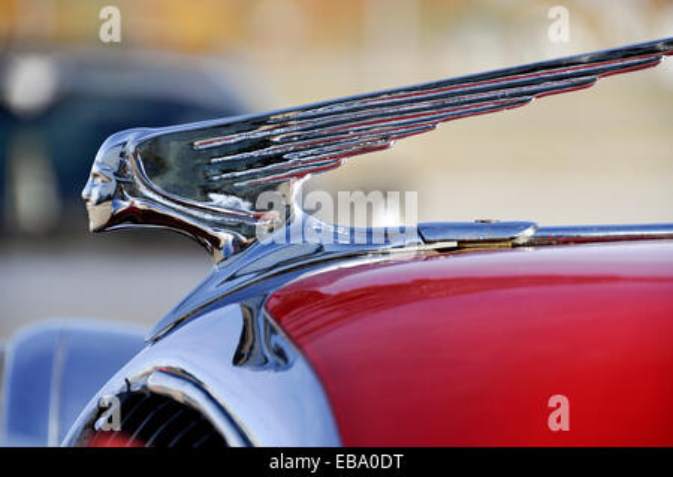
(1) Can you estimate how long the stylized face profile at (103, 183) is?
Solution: 47 millimetres
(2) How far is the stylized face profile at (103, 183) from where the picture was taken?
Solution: 756 millimetres
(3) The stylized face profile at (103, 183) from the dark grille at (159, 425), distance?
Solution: 137 millimetres
